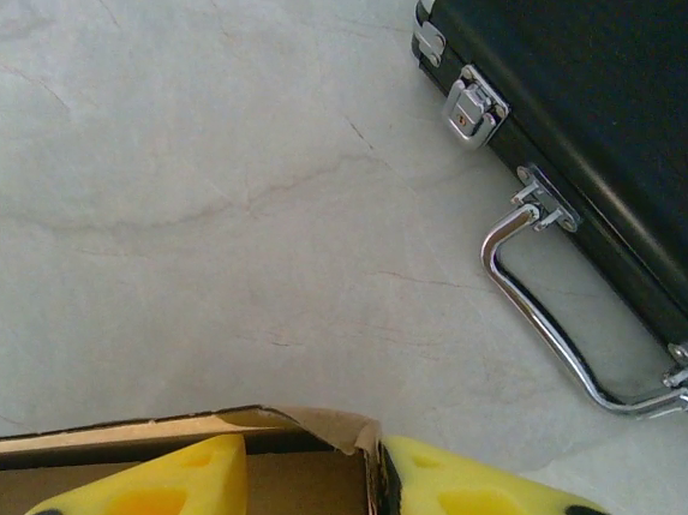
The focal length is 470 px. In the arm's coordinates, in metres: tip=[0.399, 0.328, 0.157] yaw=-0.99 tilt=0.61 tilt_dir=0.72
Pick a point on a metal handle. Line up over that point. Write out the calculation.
Metal handle: at (662, 401)
Where the gripper would land: (336, 394)
Gap right in the image: about 0.134 m
Gap up in the image: about -0.002 m
Image right, in the arm's axes = (cos(yaw), sin(yaw)) = (cos(-0.99), sin(-0.99)) = (0.549, -0.836)
Image up, in the arm's axes = (-sin(yaw), cos(yaw)) = (0.836, 0.549)
Move = gap right * image right + gap up * image up = 0.134 * (0.549, -0.836) + (-0.002) * (0.836, 0.549) = (0.072, -0.113) m
Goal = tip + move = (0.399, 0.328) + (0.072, -0.113) = (0.471, 0.215) m
Length of the move = sqrt(0.072^2 + (-0.113)^2) = 0.134 m
Lined up before moving (within 0.02 m)? 0.134 >= 0.02, so no
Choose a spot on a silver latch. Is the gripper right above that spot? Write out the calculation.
Silver latch: at (474, 112)
Where the gripper would land: (336, 394)
Gap right in the image: about 0.062 m
Gap up in the image: about 0.117 m
Image right, in the arm's axes = (cos(yaw), sin(yaw)) = (cos(-0.99), sin(-0.99)) = (0.549, -0.836)
Image up, in the arm's axes = (-sin(yaw), cos(yaw)) = (0.836, 0.549)
Move = gap right * image right + gap up * image up = 0.062 * (0.549, -0.836) + 0.117 * (0.836, 0.549) = (0.132, 0.012) m
Goal = tip + move = (0.399, 0.328) + (0.132, 0.012) = (0.531, 0.340) m
Length of the move = sqrt(0.132^2 + 0.012^2) = 0.133 m
Lined up (within 0.02 m)? 0.133 >= 0.02, so no
